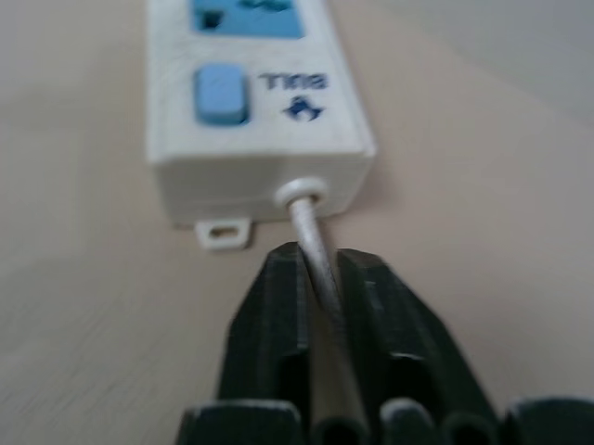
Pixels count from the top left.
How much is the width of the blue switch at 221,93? 1.3 cm
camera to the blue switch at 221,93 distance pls 9.2 cm
